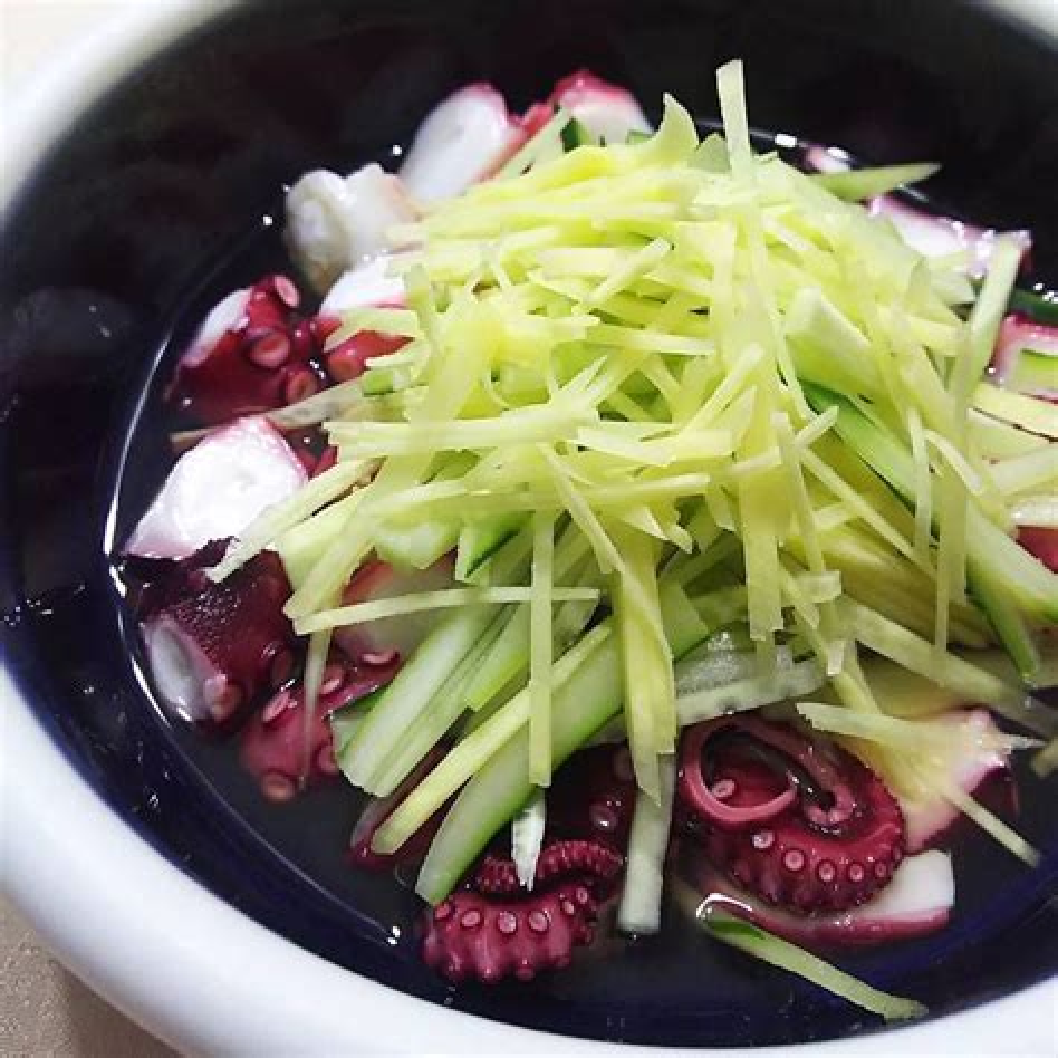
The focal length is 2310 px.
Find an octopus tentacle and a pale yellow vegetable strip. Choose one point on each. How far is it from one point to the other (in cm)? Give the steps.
Octopus tentacle: at (559, 882), depth ≈ 28.0 cm
Pale yellow vegetable strip: at (434, 603), depth ≈ 28.4 cm
Difference across the image ≈ 3.7 cm
Depth difference = 28.4 − 28.0 = 0.4 cm
Distance = √(difference across the image² + depth difference²) = √(3.7² + 0.4²) = 3.7 cm
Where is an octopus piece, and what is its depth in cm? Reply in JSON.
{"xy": [853, 925], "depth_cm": 28.7}
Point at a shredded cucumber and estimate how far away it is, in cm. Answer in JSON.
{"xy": [806, 967], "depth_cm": 28.0}
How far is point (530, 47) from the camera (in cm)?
35.8
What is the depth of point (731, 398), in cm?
27.9
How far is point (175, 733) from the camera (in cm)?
30.3
